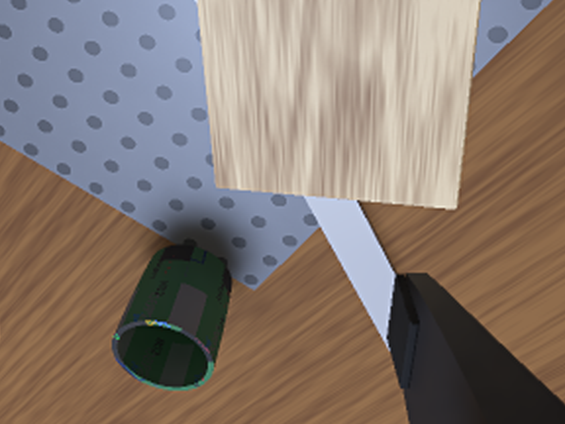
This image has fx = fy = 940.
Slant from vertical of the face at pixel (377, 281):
90 degrees
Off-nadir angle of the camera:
43 degrees
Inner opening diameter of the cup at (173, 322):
5 cm
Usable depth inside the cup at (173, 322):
5 cm
